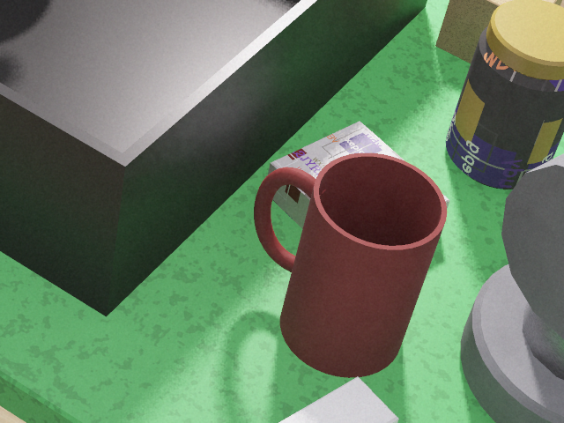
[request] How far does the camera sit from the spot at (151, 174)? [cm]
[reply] Approximately 77.1 cm.
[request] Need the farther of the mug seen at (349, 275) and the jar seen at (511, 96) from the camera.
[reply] The jar.
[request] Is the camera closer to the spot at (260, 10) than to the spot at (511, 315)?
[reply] No.
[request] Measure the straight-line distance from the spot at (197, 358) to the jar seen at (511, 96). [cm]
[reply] Approximately 26.0 cm.
